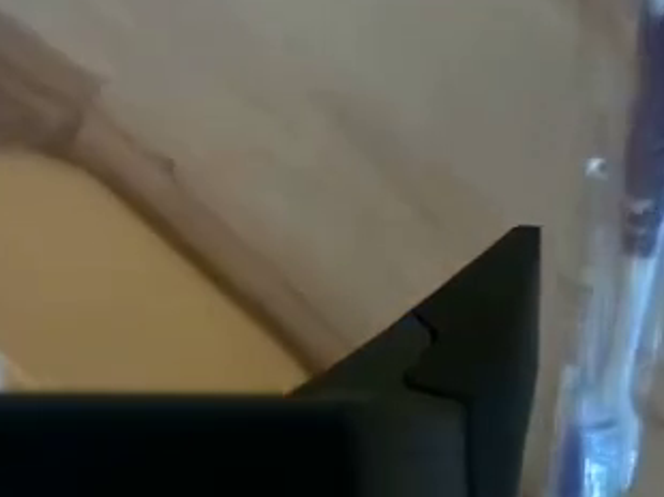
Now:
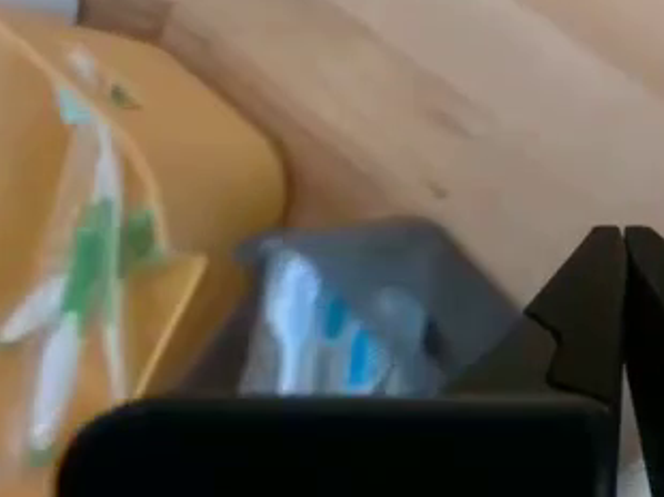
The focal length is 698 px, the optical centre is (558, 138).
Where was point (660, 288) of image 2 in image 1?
on the gripper
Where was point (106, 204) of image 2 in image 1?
out of view
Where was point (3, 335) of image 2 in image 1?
out of view
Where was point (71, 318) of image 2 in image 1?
out of view
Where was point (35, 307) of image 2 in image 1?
out of view
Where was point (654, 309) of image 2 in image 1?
on the gripper
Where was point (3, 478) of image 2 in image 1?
out of view
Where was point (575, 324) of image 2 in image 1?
on the gripper
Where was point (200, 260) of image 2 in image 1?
out of view
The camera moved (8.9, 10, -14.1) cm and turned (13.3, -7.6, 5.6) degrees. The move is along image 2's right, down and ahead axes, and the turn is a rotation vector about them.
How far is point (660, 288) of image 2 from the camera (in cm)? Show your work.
Match in image 1: it moves with the camera, so can't triangulate
Depth by eye ≈ 8.2 cm
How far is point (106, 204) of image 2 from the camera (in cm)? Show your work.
Match in image 1: out of view, so can't triangulate
Depth by eye ≈ 31.0 cm
